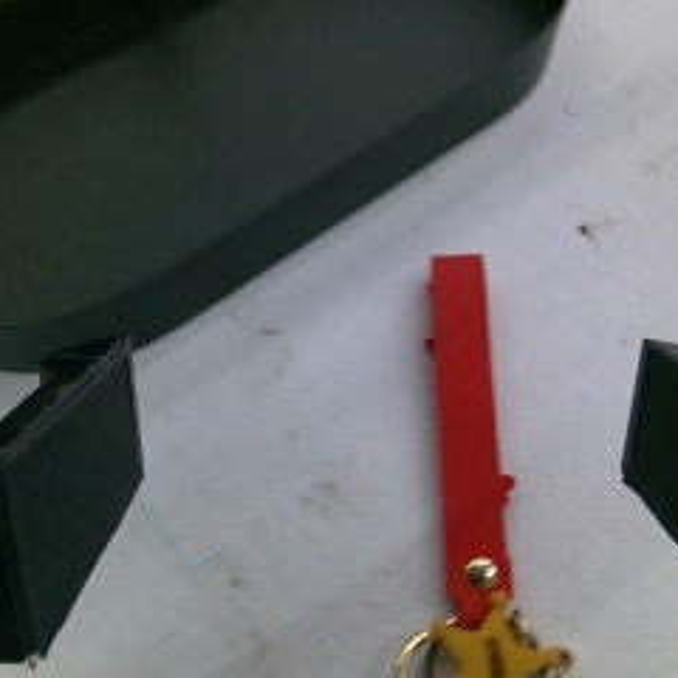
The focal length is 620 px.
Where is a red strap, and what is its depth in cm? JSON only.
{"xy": [478, 487], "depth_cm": 16.6}
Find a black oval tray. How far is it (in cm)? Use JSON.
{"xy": [94, 151], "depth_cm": 24.0}
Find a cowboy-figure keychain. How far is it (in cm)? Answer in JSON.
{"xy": [487, 639], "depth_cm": 14.7}
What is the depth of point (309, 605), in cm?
16.2
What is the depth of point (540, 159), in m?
0.229
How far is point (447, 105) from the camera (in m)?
0.208
